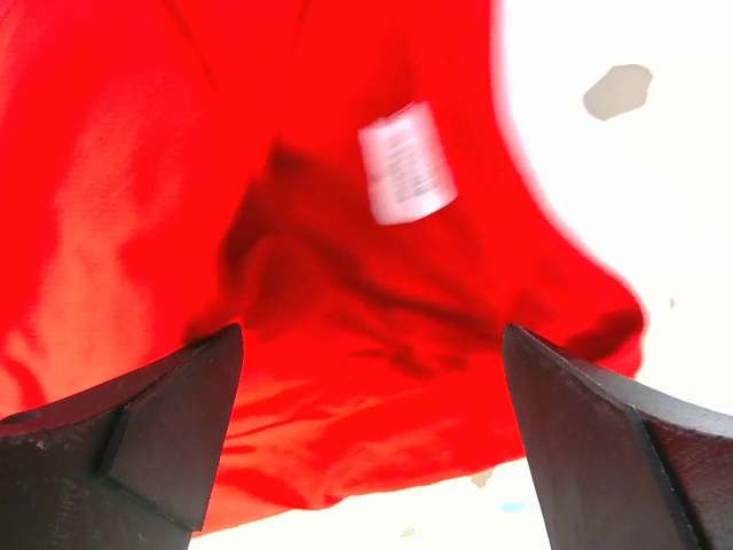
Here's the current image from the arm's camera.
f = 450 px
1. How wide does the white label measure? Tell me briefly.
The white label has a width of 2.2 centimetres.
